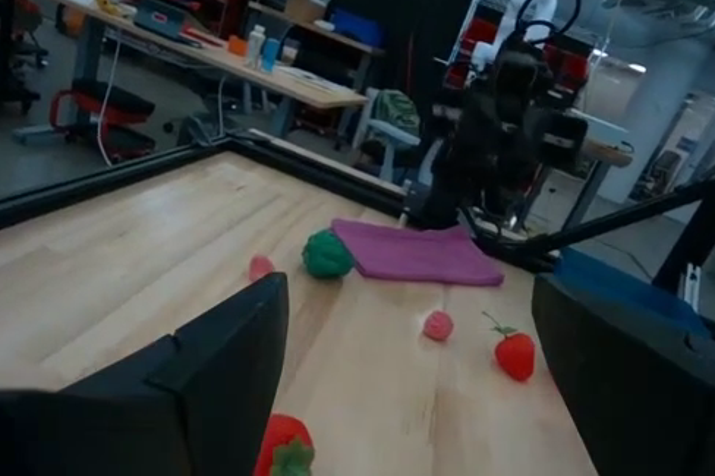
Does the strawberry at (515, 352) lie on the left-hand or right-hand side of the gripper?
right

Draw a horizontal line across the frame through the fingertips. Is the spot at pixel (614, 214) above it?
yes

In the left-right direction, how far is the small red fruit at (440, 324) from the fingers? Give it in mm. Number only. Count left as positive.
-60

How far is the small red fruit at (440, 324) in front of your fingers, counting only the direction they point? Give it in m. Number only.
0.315

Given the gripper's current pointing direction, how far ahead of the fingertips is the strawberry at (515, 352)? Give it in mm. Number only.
285

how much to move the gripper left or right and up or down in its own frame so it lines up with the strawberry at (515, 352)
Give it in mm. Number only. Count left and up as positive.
[-128, -220]

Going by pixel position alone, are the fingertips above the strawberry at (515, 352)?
yes

